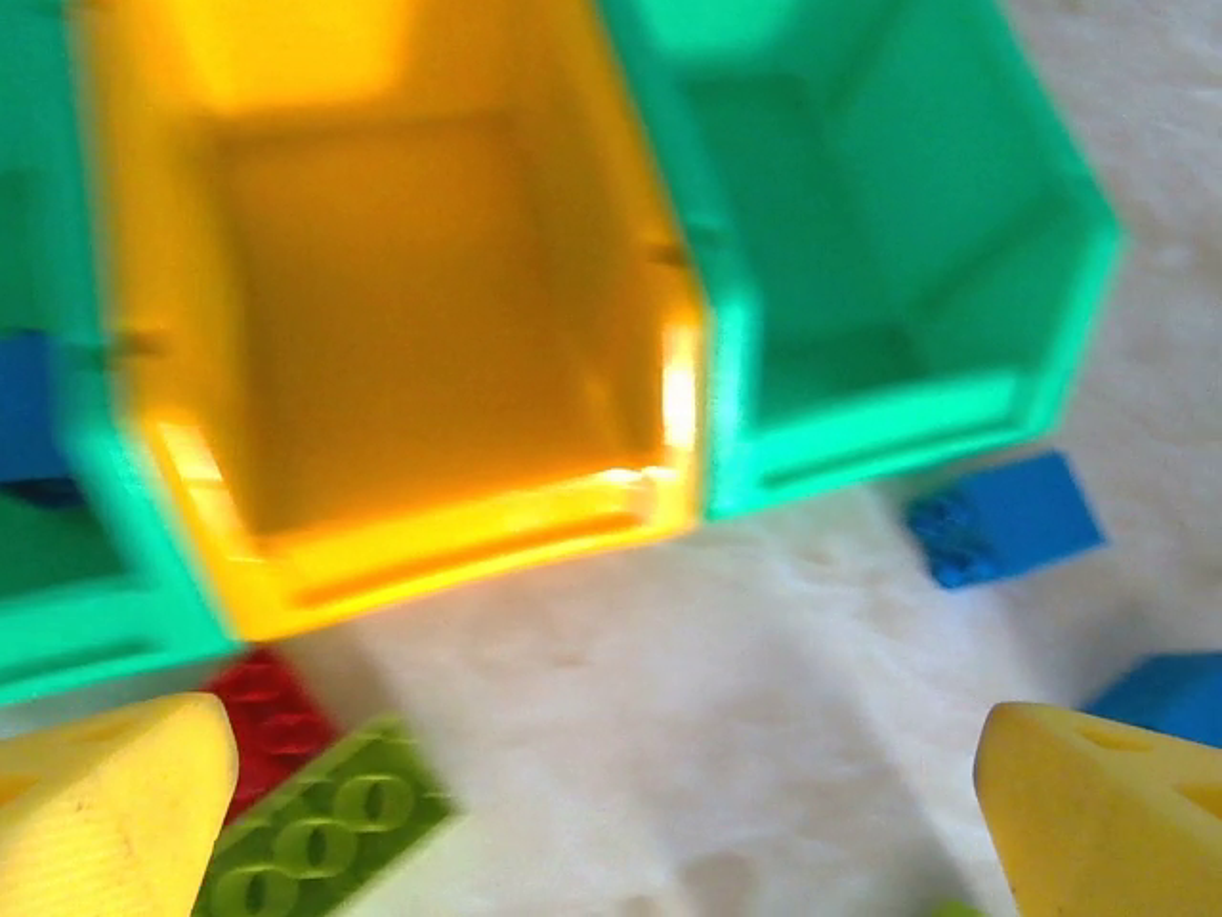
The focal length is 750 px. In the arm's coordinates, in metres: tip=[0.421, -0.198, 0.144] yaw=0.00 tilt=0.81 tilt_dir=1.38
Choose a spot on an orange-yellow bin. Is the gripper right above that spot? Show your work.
Orange-yellow bin: at (401, 287)
Where the gripper would land: (515, 729)
Error right in the image ≈ -0.043 m
Error up in the image ≈ 0.135 m
Image right, in the arm's axes = (cos(yaw), sin(yaw)) = (cos(0.00), sin(0.00)) = (1.000, 0.000)
Image up, in the arm's axes = (-sin(yaw), cos(yaw)) = (0.000, 1.000)
Move = error right * image right + error up * image up = -0.043 * (1.000, 0.000) + 0.135 * (0.000, 1.000) = (-0.043, 0.135) m
Target = tip + move = (0.421, -0.198) + (-0.043, 0.135) = (0.378, -0.063) m
Distance to move = sqrt((-0.043)^2 + 0.135^2) = 0.142 m
Lined up (within 0.02 m)? 0.142 >= 0.02, so no
